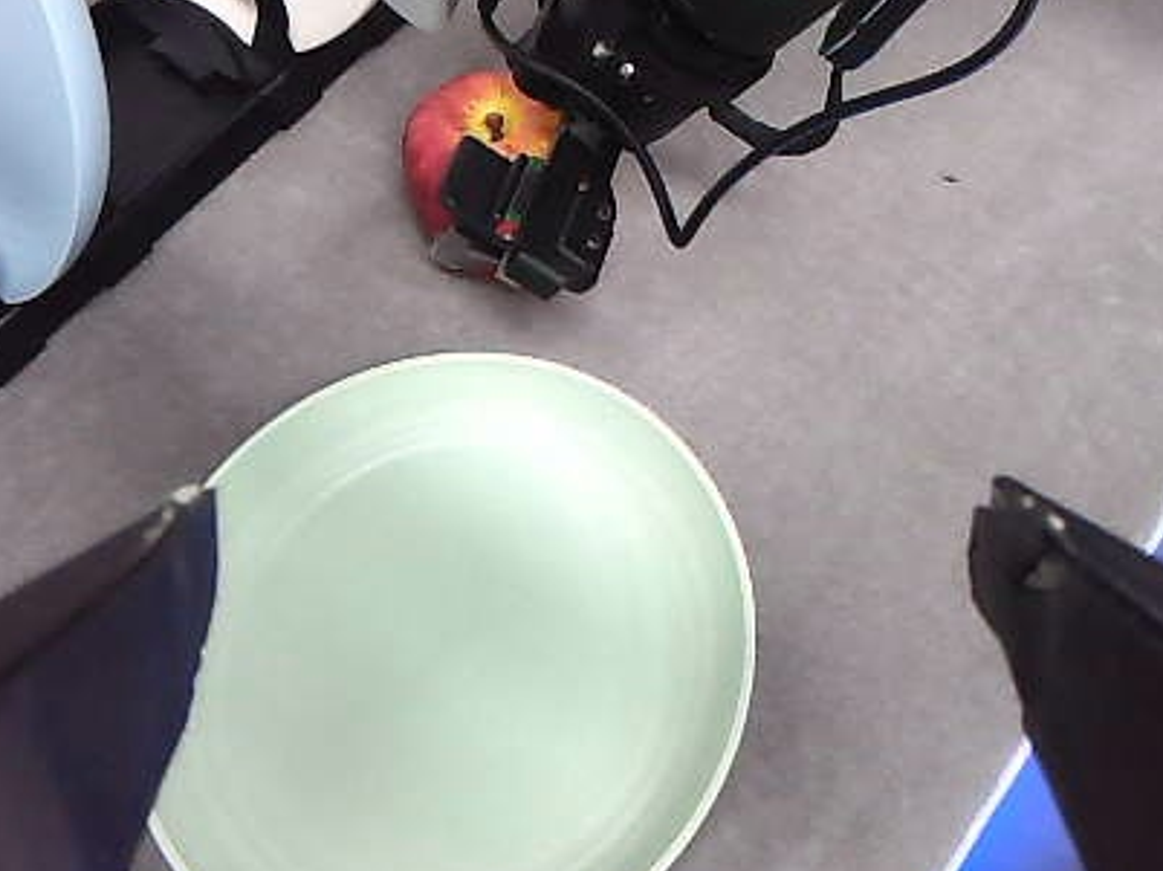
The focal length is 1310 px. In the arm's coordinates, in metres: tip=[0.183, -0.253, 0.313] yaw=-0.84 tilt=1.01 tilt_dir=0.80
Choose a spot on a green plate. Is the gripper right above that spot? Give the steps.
Green plate: at (473, 695)
Spot straight below the gripper: below the image
Gap right in the image ≈ -0.073 m
Gap up in the image ≈ 0.087 m
Image right, in the arm's axes = (cos(yaw), sin(yaw)) = (cos(-0.84), sin(-0.84)) = (0.667, -0.745)
Image up, in the arm's axes = (-sin(yaw), cos(yaw)) = (0.745, 0.667)
Move = gap right × image right + gap up × image up = -0.073 × (0.667, -0.745) + 0.087 × (0.745, 0.667) = (0.016, 0.112) m
New position = tip + move = (0.183, -0.253) + (0.016, 0.112) = (0.199, -0.141) m
Length of the move = √(0.016² + 0.112²) = 0.113 m
Lined up (within 0.02 m)? 0.113 ≥ 0.02, so no
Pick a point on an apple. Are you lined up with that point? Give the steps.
Apple: at (478, 102)
Spot straight below the gripper: below the image
Gap right in the image ≈ -0.070 m
Gap up in the image ≈ 0.289 m
Image right, in the arm's axes = (cos(yaw), sin(yaw)) = (cos(-0.84), sin(-0.84)) = (0.667, -0.745)
Image up, in the arm's axes = (-sin(yaw), cos(yaw)) = (0.745, 0.667)
Move = gap right × image right + gap up × image up = -0.070 × (0.667, -0.745) + 0.289 × (0.745, 0.667) = (0.169, 0.245) m
New position = tip + move = (0.183, -0.253) + (0.169, 0.245) = (0.352, -0.008) m
Length of the move = √(0.169² + 0.245²) = 0.298 m
Lined up (within 0.02 m)? 0.298 ≥ 0.02, so no
